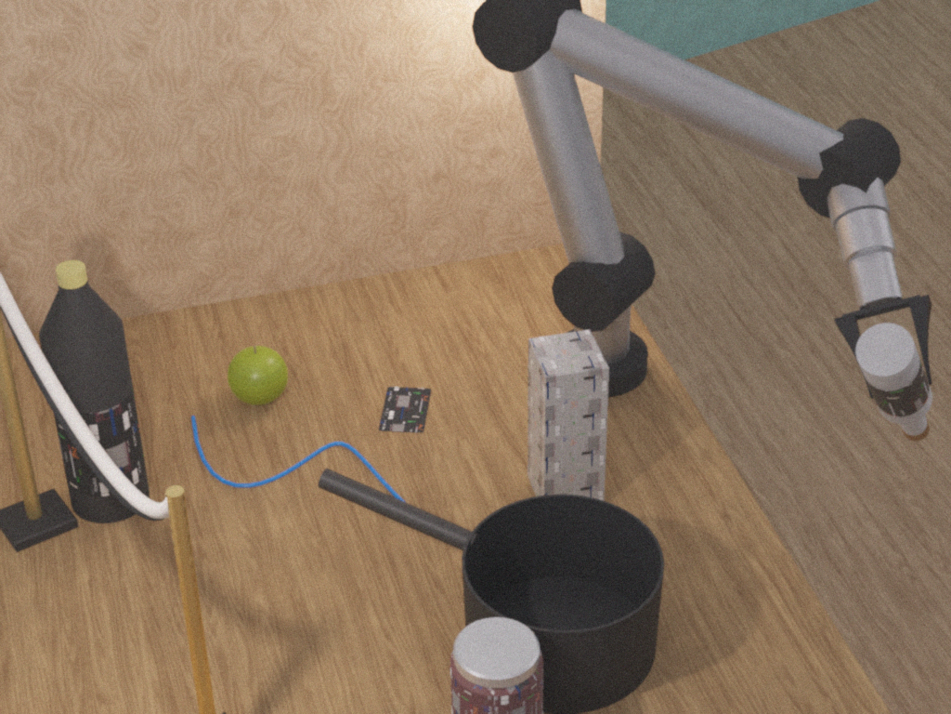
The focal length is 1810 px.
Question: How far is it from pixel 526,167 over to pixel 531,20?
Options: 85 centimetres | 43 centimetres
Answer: 43 centimetres

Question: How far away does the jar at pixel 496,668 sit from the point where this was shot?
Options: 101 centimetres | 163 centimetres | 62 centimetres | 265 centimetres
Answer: 163 centimetres

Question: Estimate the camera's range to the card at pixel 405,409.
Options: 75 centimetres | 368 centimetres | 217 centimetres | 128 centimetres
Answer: 217 centimetres

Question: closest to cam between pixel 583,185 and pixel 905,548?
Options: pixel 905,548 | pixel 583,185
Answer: pixel 583,185

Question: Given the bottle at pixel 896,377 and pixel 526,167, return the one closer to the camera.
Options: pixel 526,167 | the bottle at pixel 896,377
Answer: the bottle at pixel 896,377

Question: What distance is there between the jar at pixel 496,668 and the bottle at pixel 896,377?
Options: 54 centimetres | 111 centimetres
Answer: 54 centimetres

